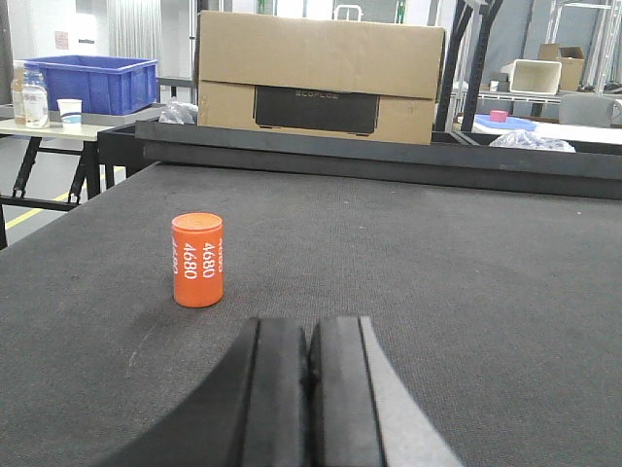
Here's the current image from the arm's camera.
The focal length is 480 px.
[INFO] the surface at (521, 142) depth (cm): 157
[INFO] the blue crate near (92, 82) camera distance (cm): 142
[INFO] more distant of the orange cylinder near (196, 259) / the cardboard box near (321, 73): cardboard box
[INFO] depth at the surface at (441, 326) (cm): 43
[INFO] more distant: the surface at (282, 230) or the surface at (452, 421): surface at (282, 230)
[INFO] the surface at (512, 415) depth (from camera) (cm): 33
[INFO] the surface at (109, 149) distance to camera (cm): 130
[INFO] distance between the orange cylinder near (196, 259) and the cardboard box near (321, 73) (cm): 58
